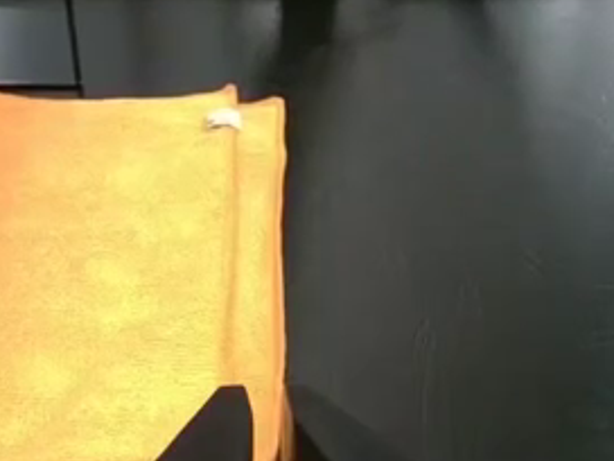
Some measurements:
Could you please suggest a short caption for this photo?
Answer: Folded cloth on a dark surface
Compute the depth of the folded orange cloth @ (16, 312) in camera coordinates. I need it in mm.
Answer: 280
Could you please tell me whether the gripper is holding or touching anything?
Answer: The gripper's dark tips are at the edge of the yellow-orange cloth, but it isn't clear whether they are gripping it.
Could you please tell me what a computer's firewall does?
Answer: A firewall monitors network traffic and blocks connections that its security rules don't allow.
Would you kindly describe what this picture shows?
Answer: A folded yellow-orange cloth with a small white tag lies on a smooth, dark surface, with dark gripper tips visible at the bottom edge.
